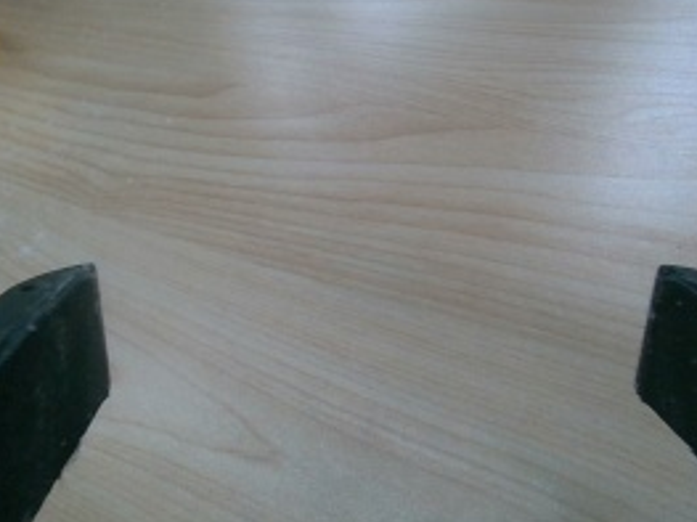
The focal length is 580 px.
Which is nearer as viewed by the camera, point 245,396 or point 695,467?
point 695,467

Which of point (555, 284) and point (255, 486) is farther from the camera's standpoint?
point (555, 284)

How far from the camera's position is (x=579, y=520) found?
11.2 centimetres

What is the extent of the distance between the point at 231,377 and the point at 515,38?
183mm

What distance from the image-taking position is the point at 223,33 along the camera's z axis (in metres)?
0.28

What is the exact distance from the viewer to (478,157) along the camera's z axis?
0.19 metres

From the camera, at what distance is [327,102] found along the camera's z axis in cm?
22.2

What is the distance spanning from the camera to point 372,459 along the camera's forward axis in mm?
124

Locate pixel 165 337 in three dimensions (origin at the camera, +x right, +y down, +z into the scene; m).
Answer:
(-0.049, 0.020, 0.152)

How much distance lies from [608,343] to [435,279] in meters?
0.04

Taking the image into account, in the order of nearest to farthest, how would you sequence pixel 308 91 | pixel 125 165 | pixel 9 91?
pixel 125 165, pixel 308 91, pixel 9 91

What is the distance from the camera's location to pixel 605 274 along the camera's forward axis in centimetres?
15.1

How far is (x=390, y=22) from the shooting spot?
0.860ft

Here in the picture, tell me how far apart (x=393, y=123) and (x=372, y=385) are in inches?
4.19

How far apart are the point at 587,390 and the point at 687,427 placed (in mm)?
43

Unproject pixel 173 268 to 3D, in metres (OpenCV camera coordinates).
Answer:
(-0.052, 0.002, 0.169)

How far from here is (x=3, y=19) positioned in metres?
0.33

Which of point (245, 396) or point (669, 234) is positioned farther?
point (669, 234)

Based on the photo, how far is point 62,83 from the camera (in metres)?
0.26

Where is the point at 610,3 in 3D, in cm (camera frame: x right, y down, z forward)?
(11.3, -11.1, 25.1)

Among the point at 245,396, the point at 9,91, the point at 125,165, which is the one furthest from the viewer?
the point at 9,91

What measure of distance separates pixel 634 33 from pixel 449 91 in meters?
0.08
